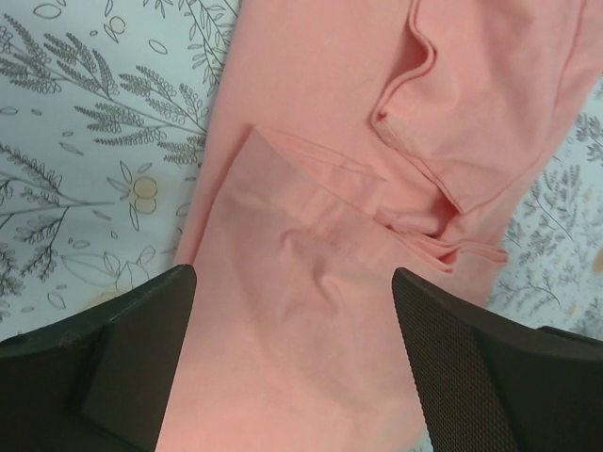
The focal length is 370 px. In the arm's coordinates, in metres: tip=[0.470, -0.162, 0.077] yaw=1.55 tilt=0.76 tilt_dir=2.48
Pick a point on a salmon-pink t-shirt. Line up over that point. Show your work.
Salmon-pink t-shirt: pixel (383, 131)
Going straight down, the gripper lands at: (243, 238)
Error right in the picture: about 0.081 m
Error up in the picture: about 0.054 m
Picture right, in the arm's axes = (cos(yaw), sin(yaw)) = (cos(1.55), sin(1.55)) = (0.021, 1.000)
Picture up, in the arm's axes = (-sin(yaw), cos(yaw)) = (-1.000, 0.021)
Move = error right * picture right + error up * picture up = 0.081 * (0.021, 1.000) + 0.054 * (-1.000, 0.021) = (-0.052, 0.082) m
Goal = tip + move = (0.470, -0.162) + (-0.052, 0.082) = (0.418, -0.080) m
Distance to move = sqrt((-0.052)^2 + 0.082^2) = 0.097 m
Lined up before moving (within 0.02 m)? 0.097 >= 0.02, so no
